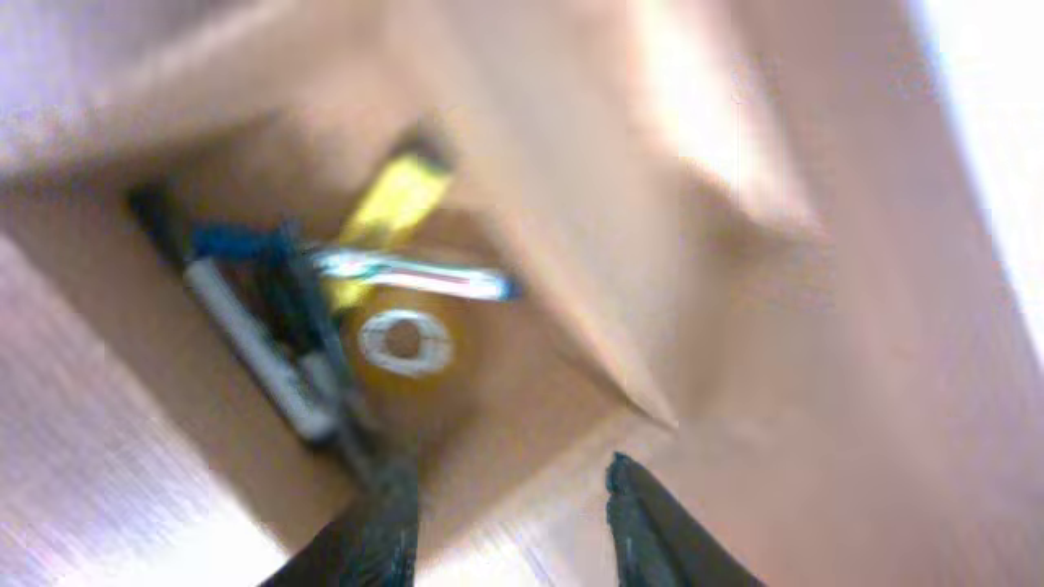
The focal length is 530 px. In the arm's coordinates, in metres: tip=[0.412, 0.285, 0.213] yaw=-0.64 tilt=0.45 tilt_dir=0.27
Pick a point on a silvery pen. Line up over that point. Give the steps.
Silvery pen: at (408, 273)
Going straight down, the gripper lands at: (412, 324)
Offset right in the picture ≈ -0.001 m
Offset up in the picture ≈ 0.029 m
Picture right, in the arm's axes = (cos(yaw), sin(yaw)) = (cos(-0.64), sin(-0.64)) = (0.802, -0.597)
Picture up, in the arm's axes = (-sin(yaw), cos(yaw)) = (0.597, 0.802)
Move = offset right × picture right + offset up × picture up = -0.001 × (0.802, -0.597) + 0.029 × (0.597, 0.802) = (0.017, 0.024) m
New position = tip + move = (0.412, 0.285) + (0.017, 0.024) = (0.429, 0.309) m
Length of the move = √(0.017² + 0.024²) = 0.029 m
Lined up already (within 0.02 m)? 0.029 ≥ 0.02, so no
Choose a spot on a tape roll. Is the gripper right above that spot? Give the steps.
Tape roll: at (402, 341)
Going straight down, the gripper lands at: (412, 324)
Offset right in the picture ≈ -0.006 m
Offset up in the picture ≈ -0.009 m
Picture right, in the arm's axes = (cos(yaw), sin(yaw)) = (cos(-0.64), sin(-0.64)) = (0.802, -0.597)
Picture up, in the arm's axes = (-sin(yaw), cos(yaw)) = (0.597, 0.802)
Move = offset right × picture right + offset up × picture up = -0.006 × (0.802, -0.597) + (-0.009) × (0.597, 0.802) = (-0.010, -0.004) m
New position = tip + move = (0.412, 0.285) + (-0.010, -0.004) = (0.402, 0.281) m
Length of the move = √((-0.010)² + (-0.004)²) = 0.011 m
Lined up (within 0.02 m)? 0.011 < 0.02, so yes
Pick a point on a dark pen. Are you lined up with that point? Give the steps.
Dark pen: at (261, 333)
Going straight down, the gripper lands at: (412, 324)
Offset right in the picture ≈ -0.074 m
Offset up in the picture ≈ 0.001 m
Picture right, in the arm's axes = (cos(yaw), sin(yaw)) = (cos(-0.64), sin(-0.64)) = (0.802, -0.597)
Picture up, in the arm's axes = (-sin(yaw), cos(yaw)) = (0.597, 0.802)
Move = offset right × picture right + offset up × picture up = -0.074 × (0.802, -0.597) + 0.001 × (0.597, 0.802) = (-0.059, 0.045) m
New position = tip + move = (0.412, 0.285) + (-0.059, 0.045) = (0.353, 0.330) m
Length of the move = √((-0.059)² + 0.045²) = 0.074 m
Lined up (within 0.02 m)? 0.074 ≥ 0.02, so no
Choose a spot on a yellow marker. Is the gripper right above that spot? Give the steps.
Yellow marker: at (389, 207)
Going straight down, the gripper lands at: (412, 324)
Offset right in the picture ≈ -0.011 m
Offset up in the picture ≈ 0.064 m
Picture right, in the arm's axes = (cos(yaw), sin(yaw)) = (cos(-0.64), sin(-0.64)) = (0.802, -0.597)
Picture up, in the arm's axes = (-sin(yaw), cos(yaw)) = (0.597, 0.802)
Move = offset right × picture right + offset up × picture up = -0.011 × (0.802, -0.597) + 0.064 × (0.597, 0.802) = (0.029, 0.058) m
New position = tip + move = (0.412, 0.285) + (0.029, 0.058) = (0.441, 0.343) m
Length of the move = √(0.029² + 0.058²) = 0.065 m
Lined up (within 0.02 m)? 0.065 ≥ 0.02, so no
